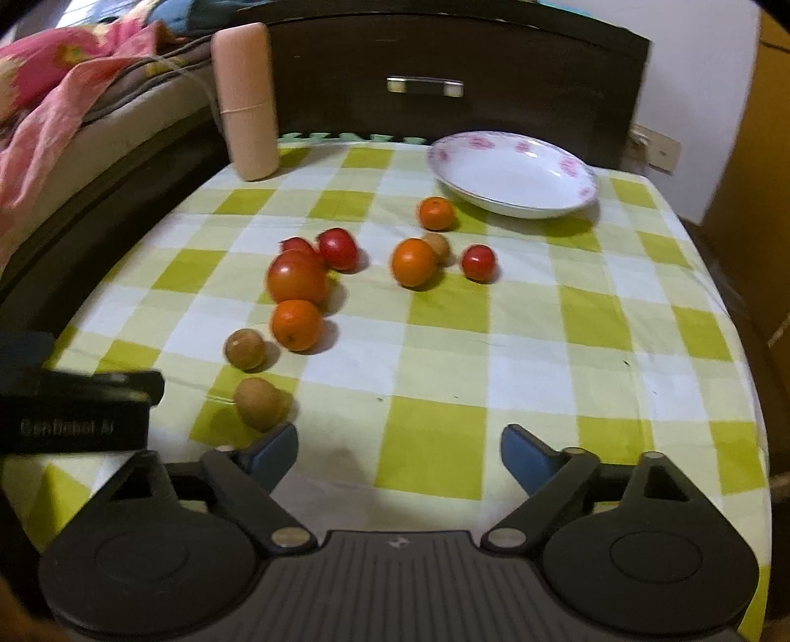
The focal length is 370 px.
Q1. The large tomato at (297,279) is fixed in place; which horizontal direction should the small tomato at (479,263) be shifted to reach it?
A1. Left.

Q2. vertically in the picture, does the upright cylinder go down or up to reach the small tomato at (479,263)?
A2. Down.

Q3. With the camera as the reference point, is the empty plate at (513,173) closer or farther than the large tomato at (297,279)?
A3. Farther.

